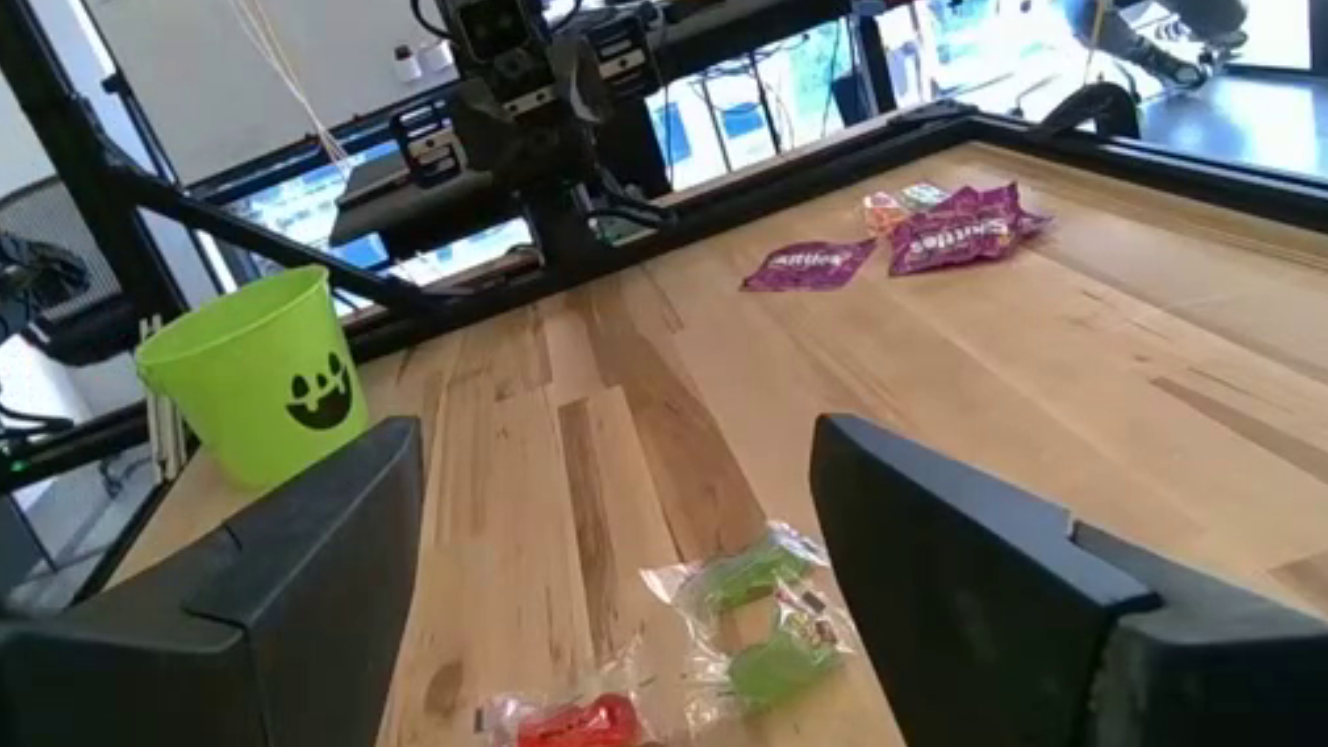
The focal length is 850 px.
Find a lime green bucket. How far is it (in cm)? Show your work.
Position in the image: (248, 364)
Opposite edges: (186, 422), (346, 342)
Apparent size = sqrt((346 - 186)^2 + (422 - 342)^2) = 179 px
Physical size ≈ 12.0 cm
Depth = focal length * physical size / apparent size = 850 * 12.0 / 179 = 57.0 cm
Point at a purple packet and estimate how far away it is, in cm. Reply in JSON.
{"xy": [808, 264], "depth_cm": 61.8}
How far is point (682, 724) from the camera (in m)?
0.297
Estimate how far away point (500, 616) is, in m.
0.386
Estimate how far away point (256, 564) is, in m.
0.067
